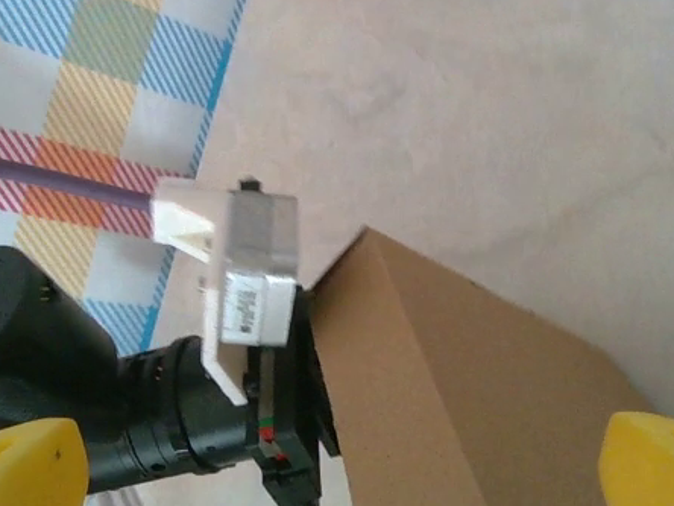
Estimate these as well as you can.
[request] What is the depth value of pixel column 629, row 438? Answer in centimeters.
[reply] That's 8.7 centimeters.
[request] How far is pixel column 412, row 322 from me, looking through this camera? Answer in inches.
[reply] Maybe 6.6 inches.
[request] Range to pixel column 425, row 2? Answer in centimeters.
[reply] Estimated at 41.4 centimeters.
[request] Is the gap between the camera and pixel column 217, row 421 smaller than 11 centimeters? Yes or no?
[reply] no
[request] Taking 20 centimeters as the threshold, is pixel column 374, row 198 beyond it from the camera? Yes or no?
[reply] yes
